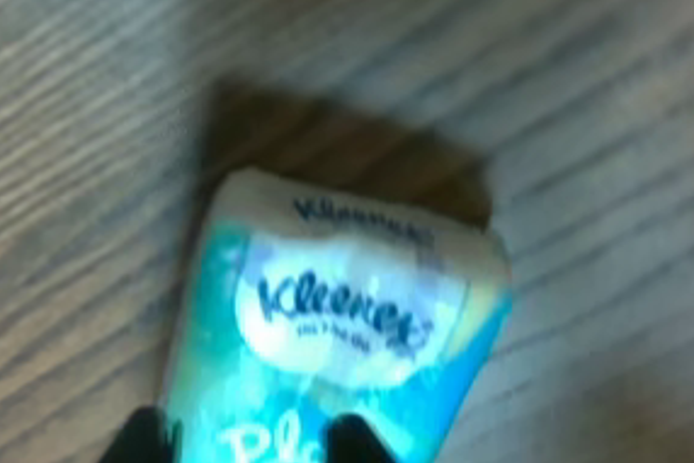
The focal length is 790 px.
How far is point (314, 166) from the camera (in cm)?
14.8
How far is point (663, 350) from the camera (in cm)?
16.1
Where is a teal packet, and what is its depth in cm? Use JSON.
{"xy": [345, 311], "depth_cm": 12.3}
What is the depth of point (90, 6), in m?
0.137
